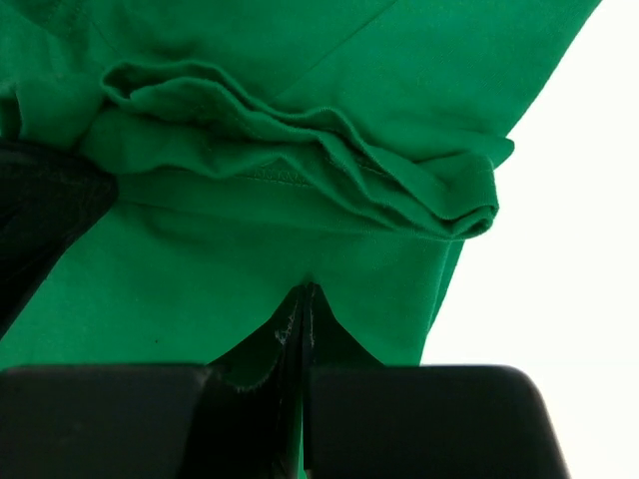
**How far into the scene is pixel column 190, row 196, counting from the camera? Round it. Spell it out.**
fourteen centimetres

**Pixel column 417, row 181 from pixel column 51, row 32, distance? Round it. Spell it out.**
thirteen centimetres

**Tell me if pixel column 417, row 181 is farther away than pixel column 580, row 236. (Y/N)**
N

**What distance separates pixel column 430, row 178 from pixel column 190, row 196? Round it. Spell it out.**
eight centimetres

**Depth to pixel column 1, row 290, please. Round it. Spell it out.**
eleven centimetres

